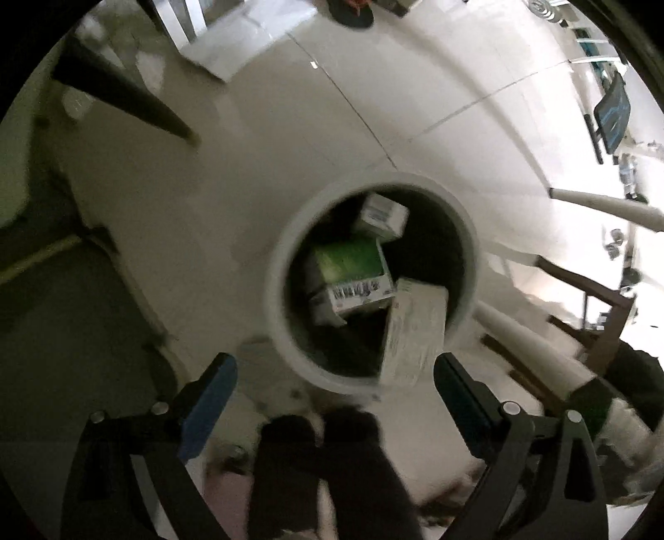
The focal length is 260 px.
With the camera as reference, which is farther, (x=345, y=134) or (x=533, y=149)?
(x=533, y=149)

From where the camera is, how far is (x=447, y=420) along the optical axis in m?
0.80

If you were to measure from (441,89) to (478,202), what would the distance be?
1.007 feet

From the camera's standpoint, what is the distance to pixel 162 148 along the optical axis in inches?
14.30

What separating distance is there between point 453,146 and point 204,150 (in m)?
0.54

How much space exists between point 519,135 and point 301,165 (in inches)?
26.72

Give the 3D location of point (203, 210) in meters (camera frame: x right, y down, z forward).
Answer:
(-0.234, -0.126, 0.401)

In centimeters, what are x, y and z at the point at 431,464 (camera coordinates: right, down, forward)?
(45.1, 85.1, 91.0)

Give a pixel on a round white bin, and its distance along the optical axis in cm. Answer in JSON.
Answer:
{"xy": [286, 249], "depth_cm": 25.2}

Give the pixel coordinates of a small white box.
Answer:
(382, 216)

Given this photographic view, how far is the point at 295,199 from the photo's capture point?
437 millimetres

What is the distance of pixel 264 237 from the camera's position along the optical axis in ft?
1.46

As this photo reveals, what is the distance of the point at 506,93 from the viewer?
1.586ft

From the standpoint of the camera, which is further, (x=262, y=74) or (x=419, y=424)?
(x=419, y=424)

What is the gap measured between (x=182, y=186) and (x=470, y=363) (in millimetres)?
909

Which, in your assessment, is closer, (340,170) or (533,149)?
(340,170)

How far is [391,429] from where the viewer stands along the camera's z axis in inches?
28.36

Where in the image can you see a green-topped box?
[349, 262]

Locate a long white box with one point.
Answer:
(415, 328)

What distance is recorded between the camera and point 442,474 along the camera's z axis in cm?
100.8

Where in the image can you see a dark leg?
[125,100]

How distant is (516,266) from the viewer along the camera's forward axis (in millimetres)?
662
